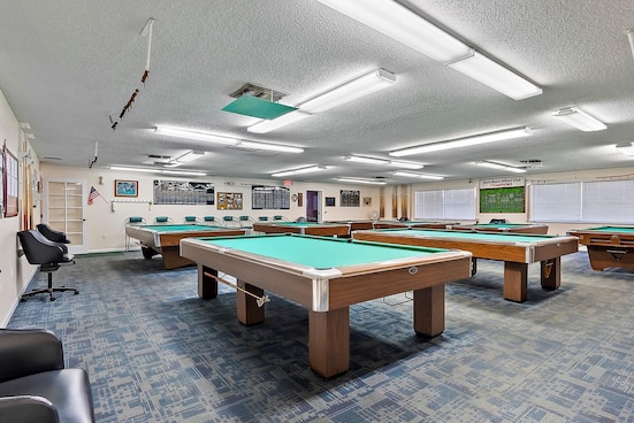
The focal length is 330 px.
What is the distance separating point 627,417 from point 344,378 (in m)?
1.63

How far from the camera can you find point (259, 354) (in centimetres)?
266

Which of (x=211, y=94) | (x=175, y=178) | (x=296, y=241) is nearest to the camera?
(x=211, y=94)

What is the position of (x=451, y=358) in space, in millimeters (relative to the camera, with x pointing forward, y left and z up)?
(2525, -1066, -1158)

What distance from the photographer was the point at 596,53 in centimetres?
236

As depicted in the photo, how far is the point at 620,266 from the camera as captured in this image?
18.8ft

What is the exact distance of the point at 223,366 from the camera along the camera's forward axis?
2.48 meters

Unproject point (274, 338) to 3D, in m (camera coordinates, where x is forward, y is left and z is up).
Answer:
(2.99, 0.38, -1.16)

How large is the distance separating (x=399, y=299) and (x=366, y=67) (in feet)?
9.49

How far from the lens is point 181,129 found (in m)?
4.77

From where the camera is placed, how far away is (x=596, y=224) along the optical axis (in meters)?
8.81

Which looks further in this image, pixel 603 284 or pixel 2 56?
pixel 603 284

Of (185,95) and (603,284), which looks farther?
(603,284)

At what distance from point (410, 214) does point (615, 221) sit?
675 cm

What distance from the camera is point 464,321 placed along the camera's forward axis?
3374mm

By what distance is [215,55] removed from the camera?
2.57m

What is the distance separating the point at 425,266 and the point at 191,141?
4.65m

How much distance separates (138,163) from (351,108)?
659cm

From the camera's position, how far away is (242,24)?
2135 millimetres

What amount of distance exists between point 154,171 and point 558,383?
10.4 metres

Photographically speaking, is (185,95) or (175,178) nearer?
(185,95)

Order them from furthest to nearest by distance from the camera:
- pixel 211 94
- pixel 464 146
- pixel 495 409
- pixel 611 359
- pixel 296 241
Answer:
pixel 464 146 > pixel 296 241 > pixel 211 94 > pixel 611 359 > pixel 495 409

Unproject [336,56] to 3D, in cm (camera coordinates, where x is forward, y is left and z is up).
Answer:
(254, -16, 119)
